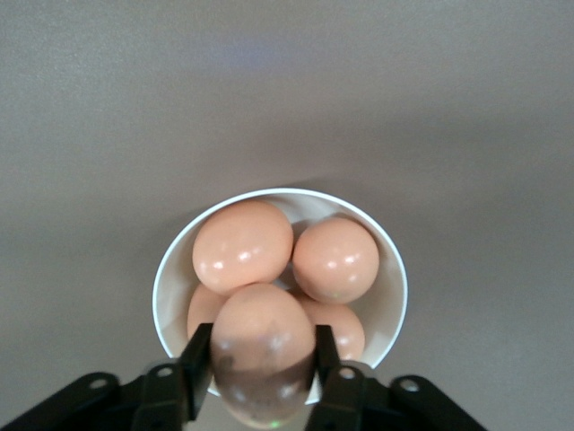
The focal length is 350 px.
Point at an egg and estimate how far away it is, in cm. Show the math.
Position in the image: (263, 350)
Edges: (211, 356), (313, 356)
Size in pixels = 313 - 211 = 102 px
True size ≈ 4.0 cm
Depth = focal length * true size / size in pixels = 350 * 4.0 / 102 = 13.7 cm
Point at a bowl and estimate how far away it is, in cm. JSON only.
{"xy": [392, 268], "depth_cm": 17.6}
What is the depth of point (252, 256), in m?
0.150
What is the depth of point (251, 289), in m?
0.145
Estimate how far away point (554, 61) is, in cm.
17.8
